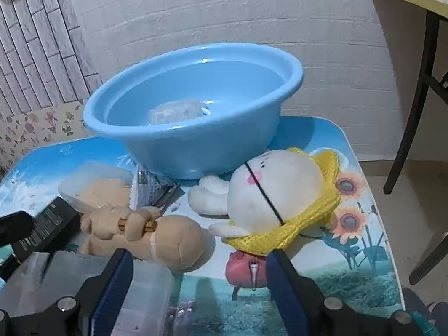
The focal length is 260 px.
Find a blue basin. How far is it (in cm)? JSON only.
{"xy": [243, 82], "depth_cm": 35.0}
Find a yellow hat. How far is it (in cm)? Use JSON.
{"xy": [257, 243], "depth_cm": 18.0}
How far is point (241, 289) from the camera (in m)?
0.186
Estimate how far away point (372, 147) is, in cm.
81.3
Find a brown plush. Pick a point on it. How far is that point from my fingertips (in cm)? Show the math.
Where the fingertips would meet: pixel (201, 256), depth ≈ 12.9 cm
Brown plush: pixel (173, 241), depth ≈ 18.1 cm
Forward = object depth - fingertip depth = 18.1 - 12.9 = 5.2 cm
Right of the fingertips ≈ -2.0 cm
Down from the fingertips ≈ 0.4 cm
Straight-line distance = √(forward² + right² + down²) = √(5.2² + (-2.0)² + 0.4²) = 5.6 cm
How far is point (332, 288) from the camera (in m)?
0.167
